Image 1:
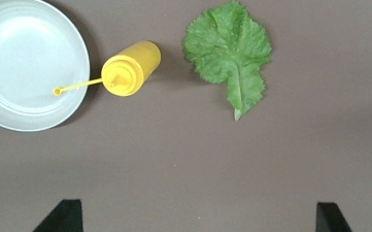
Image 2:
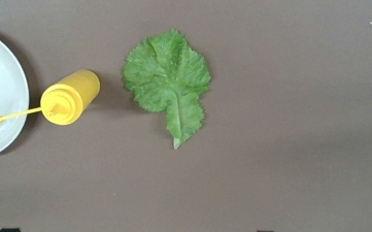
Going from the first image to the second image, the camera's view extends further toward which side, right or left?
Right.
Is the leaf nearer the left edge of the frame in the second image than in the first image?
Yes.
